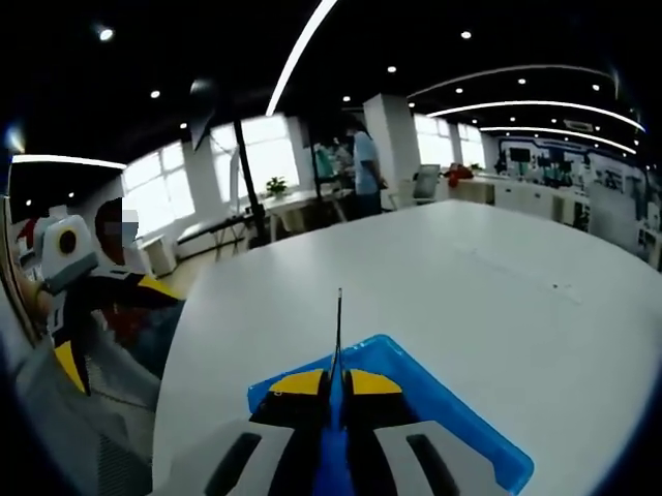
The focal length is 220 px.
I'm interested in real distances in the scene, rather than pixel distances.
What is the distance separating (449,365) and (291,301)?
25.5 cm

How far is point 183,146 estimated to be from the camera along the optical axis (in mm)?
3038

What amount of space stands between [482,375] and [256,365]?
0.247 meters

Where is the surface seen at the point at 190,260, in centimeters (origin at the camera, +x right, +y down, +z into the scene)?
(-271.9, -5.3, 350.6)

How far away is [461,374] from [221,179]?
4476 millimetres

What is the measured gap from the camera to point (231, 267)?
21.76 inches

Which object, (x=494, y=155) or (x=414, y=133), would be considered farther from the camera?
(x=494, y=155)

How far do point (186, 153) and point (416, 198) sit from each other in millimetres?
4124

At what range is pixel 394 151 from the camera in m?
3.343

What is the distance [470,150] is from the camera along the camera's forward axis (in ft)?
15.448

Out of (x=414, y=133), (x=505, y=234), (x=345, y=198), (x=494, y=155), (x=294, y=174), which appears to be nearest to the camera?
(x=505, y=234)

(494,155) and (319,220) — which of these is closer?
(319,220)

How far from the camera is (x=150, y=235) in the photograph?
10.506 ft

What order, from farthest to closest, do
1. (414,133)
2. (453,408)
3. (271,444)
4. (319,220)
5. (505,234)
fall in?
(414,133) > (319,220) > (505,234) > (453,408) > (271,444)

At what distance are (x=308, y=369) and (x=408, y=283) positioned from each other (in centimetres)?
23.8

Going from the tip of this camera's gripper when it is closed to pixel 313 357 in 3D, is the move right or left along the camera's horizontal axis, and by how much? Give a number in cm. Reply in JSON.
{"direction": "left", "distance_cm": 2.7}

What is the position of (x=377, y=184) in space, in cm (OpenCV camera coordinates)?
(38.8, -72.0, 186.6)

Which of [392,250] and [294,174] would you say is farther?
[294,174]

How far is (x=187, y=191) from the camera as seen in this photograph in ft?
11.041

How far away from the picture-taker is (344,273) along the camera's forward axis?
413 mm

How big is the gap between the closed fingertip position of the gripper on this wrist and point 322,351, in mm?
120

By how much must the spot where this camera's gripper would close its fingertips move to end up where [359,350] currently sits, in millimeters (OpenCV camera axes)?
(17, 10, 44)

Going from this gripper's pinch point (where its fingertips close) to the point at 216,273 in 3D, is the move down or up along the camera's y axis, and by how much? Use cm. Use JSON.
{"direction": "up", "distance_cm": 3.6}

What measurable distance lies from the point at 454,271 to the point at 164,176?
4745 millimetres

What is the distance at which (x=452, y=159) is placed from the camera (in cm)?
472.8

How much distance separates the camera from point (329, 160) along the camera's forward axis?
5.440 ft

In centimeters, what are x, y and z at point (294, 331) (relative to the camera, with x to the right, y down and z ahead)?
(-5.3, 9.0, 27.7)
